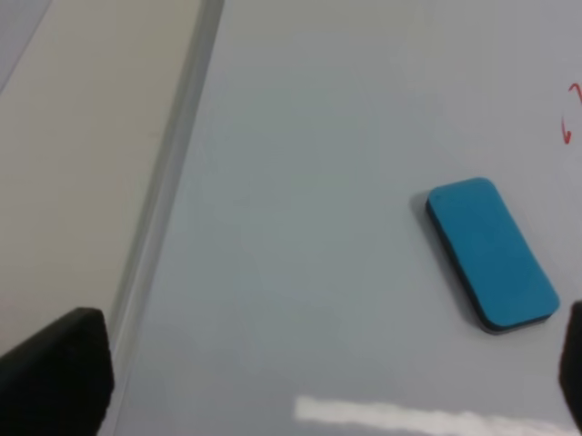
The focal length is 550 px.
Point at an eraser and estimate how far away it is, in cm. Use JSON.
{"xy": [512, 294], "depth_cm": 37.5}
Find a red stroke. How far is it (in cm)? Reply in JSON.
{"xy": [566, 133], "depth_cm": 45.4}
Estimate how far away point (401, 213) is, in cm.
43.0
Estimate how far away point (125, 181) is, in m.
0.47
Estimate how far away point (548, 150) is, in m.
0.45
